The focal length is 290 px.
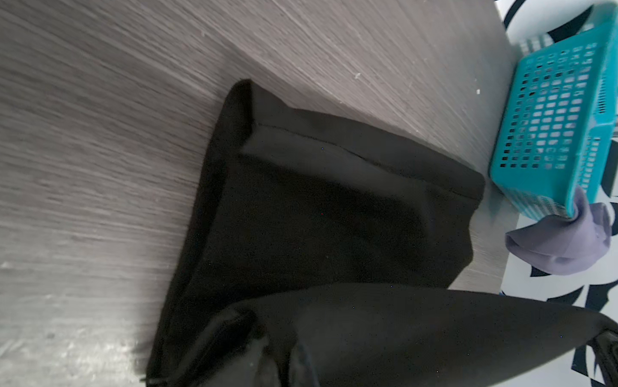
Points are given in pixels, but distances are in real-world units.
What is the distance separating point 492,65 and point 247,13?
41.3cm

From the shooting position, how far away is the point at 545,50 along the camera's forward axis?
1.597ft

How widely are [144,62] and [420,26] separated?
265 millimetres

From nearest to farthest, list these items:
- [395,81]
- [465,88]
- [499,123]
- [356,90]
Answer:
[356,90] < [395,81] < [465,88] < [499,123]

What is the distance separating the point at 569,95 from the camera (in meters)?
0.442

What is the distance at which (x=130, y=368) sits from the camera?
143 mm

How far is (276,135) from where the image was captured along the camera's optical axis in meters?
0.181

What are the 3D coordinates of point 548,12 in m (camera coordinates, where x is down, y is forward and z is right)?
(-0.245, 0.465, 0.342)

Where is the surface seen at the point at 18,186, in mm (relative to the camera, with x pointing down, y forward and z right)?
(-3, 104, -118)

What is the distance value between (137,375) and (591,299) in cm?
82.7

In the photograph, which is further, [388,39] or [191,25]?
[388,39]

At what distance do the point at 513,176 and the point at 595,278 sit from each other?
1.215 ft

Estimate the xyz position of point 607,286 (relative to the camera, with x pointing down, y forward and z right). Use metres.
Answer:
(0.174, 0.631, 0.582)

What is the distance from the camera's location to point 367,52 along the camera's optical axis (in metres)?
0.247

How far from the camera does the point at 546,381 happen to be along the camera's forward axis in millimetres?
637

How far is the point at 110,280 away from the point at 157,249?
25 mm

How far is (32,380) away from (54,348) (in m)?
0.015

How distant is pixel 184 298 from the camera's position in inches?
6.19

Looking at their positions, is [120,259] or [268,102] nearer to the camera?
[120,259]

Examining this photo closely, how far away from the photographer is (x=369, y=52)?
0.248 m

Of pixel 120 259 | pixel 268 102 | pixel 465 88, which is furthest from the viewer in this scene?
pixel 465 88

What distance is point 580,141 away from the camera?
41.2cm

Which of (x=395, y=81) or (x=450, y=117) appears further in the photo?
(x=450, y=117)
